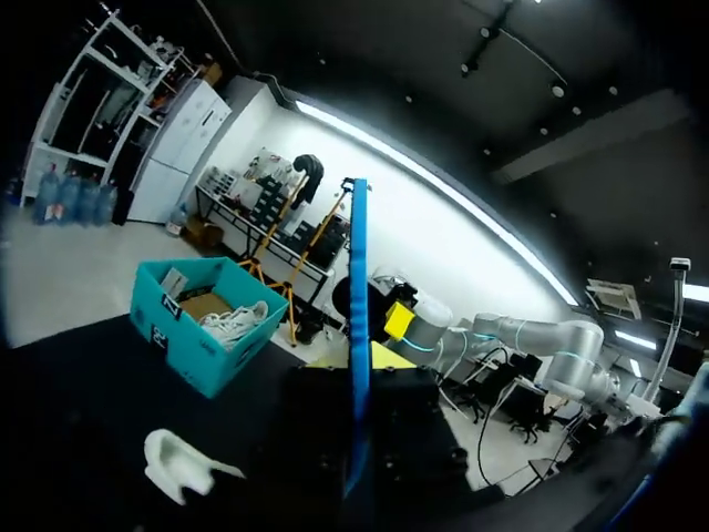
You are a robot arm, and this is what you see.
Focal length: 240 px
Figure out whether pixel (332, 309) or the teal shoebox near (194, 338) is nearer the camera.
the teal shoebox near (194, 338)
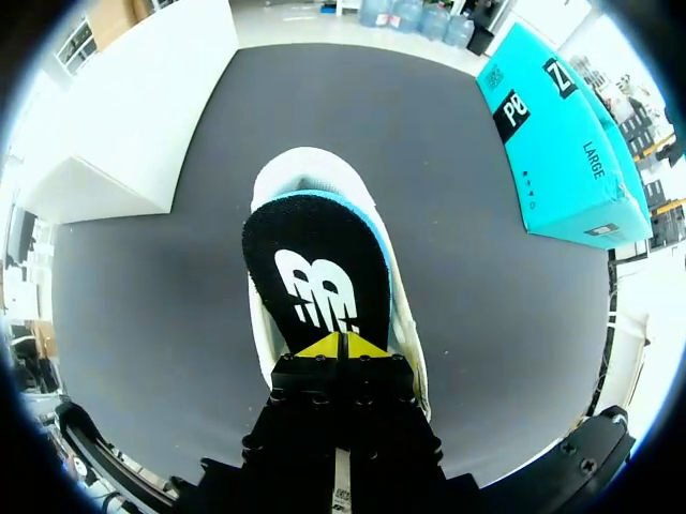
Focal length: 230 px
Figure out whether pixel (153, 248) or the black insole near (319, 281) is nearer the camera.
the black insole near (319, 281)
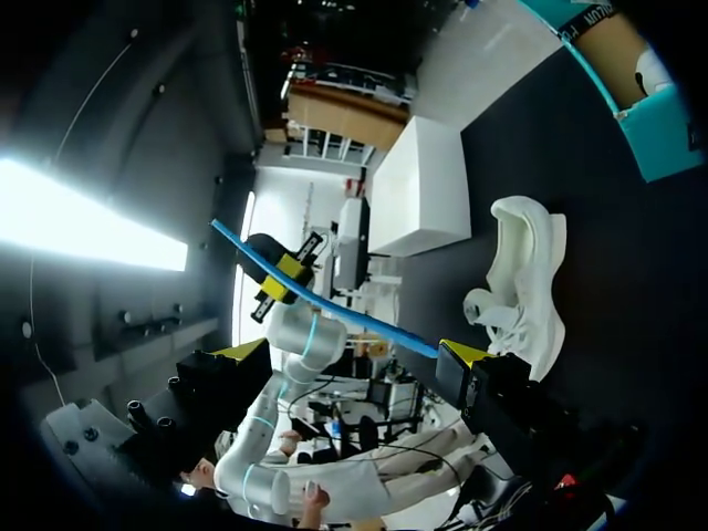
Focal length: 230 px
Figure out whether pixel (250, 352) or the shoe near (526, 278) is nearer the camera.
pixel (250, 352)
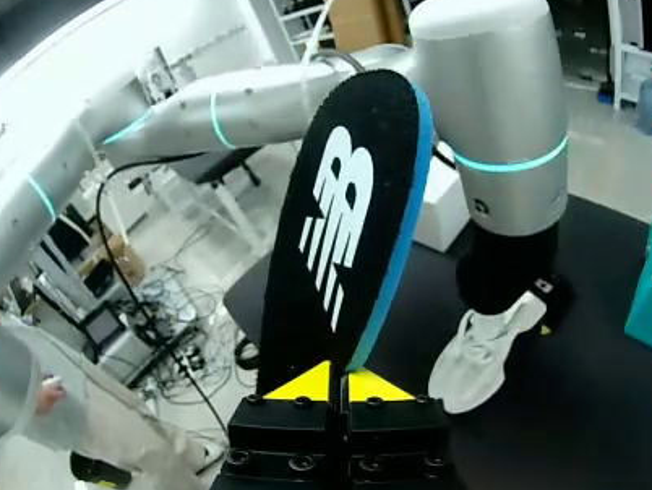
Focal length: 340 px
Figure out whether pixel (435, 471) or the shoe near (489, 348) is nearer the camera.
pixel (435, 471)
